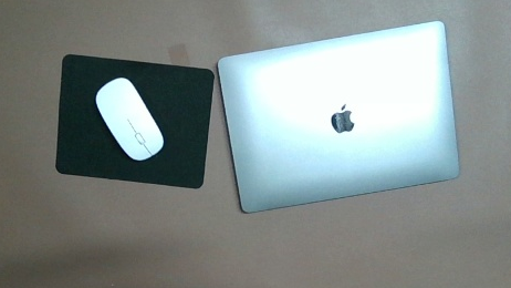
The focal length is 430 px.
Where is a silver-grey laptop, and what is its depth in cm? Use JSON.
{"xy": [340, 117], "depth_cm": 57.6}
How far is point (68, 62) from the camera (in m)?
0.58
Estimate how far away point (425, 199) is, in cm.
59.7
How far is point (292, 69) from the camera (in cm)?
56.9
